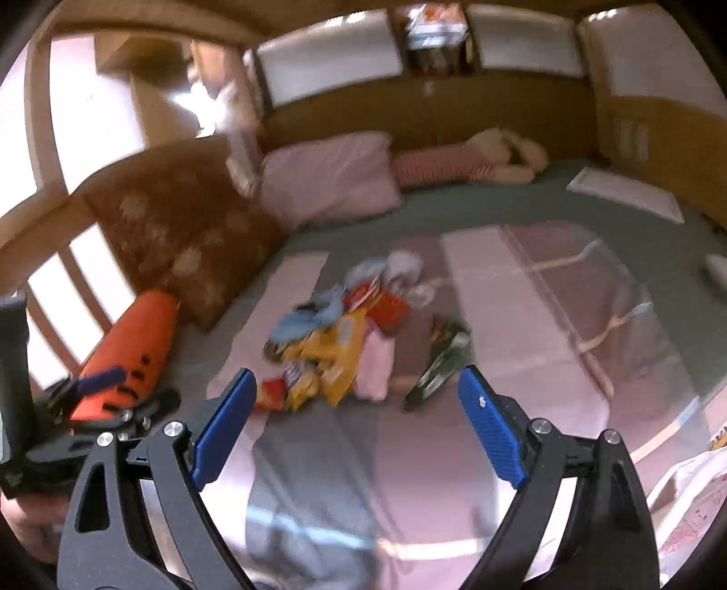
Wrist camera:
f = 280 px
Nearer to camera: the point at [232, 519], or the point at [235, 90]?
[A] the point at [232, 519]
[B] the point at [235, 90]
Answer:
[A] the point at [232, 519]
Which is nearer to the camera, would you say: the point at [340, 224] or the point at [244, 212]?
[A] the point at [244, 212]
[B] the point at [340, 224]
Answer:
[A] the point at [244, 212]
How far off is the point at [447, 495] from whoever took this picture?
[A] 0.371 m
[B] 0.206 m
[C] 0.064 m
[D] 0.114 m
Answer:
[B] 0.206 m
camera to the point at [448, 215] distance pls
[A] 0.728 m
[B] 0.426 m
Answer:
[A] 0.728 m
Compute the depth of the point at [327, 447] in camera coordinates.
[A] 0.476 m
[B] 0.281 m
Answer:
[B] 0.281 m
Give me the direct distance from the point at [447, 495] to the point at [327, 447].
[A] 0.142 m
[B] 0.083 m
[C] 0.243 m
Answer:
[A] 0.142 m
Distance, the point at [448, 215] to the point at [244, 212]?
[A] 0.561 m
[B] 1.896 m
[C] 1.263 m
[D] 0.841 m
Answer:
[A] 0.561 m
